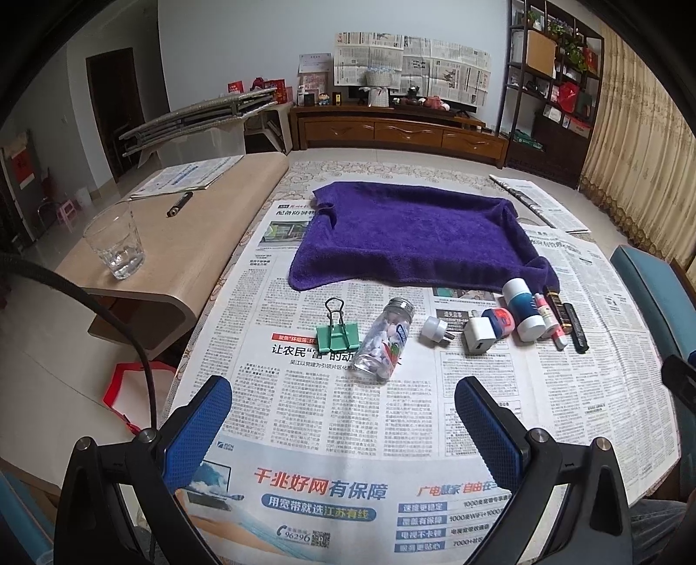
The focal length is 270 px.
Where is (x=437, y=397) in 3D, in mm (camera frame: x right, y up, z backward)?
(89, -90, -232)

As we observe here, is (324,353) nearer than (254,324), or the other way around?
(324,353)

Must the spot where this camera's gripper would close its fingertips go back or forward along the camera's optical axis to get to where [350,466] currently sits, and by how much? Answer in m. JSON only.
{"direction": "forward", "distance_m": 0.062}

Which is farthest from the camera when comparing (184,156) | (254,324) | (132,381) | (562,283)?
(184,156)

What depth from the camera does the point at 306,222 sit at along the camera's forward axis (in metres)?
0.43

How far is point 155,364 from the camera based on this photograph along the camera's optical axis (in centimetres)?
43.3

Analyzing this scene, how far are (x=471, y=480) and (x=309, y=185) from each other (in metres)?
0.57

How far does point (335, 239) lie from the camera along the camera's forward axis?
0.38 metres

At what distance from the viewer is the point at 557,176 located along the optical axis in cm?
182.4

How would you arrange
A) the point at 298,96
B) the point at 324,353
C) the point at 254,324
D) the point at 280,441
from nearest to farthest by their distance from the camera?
the point at 280,441, the point at 324,353, the point at 254,324, the point at 298,96

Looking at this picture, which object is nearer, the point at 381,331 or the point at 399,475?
the point at 399,475

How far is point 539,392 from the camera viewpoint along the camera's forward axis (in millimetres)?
223

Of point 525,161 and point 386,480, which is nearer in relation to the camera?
point 386,480

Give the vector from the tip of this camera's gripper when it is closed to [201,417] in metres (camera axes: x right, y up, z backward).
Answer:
(-0.050, -0.006, 0.053)

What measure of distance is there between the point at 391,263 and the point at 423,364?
0.12 m

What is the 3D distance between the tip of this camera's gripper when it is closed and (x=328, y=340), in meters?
0.14

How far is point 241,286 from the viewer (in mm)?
332

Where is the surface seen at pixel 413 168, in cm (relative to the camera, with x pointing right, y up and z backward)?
(17.8, 34.0, -60.3)

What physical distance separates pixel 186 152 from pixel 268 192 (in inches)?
48.74

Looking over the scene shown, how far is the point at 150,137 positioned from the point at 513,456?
1.81 meters

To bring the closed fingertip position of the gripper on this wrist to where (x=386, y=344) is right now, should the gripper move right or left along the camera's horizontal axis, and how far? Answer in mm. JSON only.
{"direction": "right", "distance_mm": 37}

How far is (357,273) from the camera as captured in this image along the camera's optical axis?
330mm

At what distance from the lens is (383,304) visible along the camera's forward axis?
1.008ft

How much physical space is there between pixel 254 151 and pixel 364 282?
2.28 meters

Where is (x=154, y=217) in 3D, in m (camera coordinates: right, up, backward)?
(-0.351, 0.157, -0.386)

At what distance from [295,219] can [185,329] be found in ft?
0.82

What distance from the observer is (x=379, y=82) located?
1.53 metres
